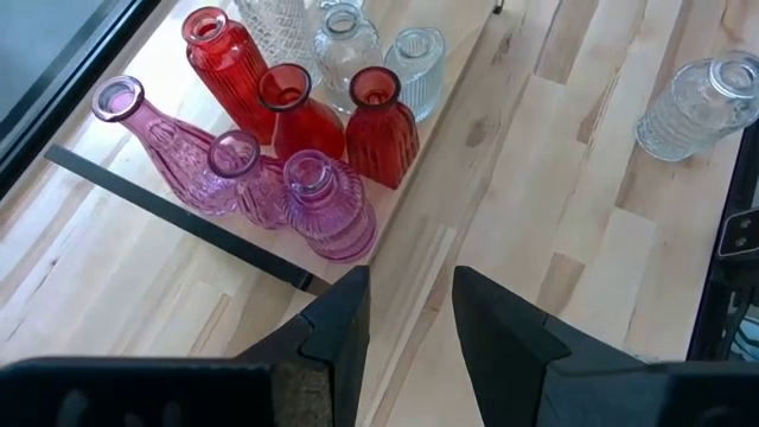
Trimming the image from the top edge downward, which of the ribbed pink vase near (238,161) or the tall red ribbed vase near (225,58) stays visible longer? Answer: the ribbed pink vase
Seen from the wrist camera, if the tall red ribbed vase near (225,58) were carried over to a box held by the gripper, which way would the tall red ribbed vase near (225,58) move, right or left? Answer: right
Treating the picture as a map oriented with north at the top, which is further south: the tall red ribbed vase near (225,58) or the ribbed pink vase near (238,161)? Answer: the ribbed pink vase
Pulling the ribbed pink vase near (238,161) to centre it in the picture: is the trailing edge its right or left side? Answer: left
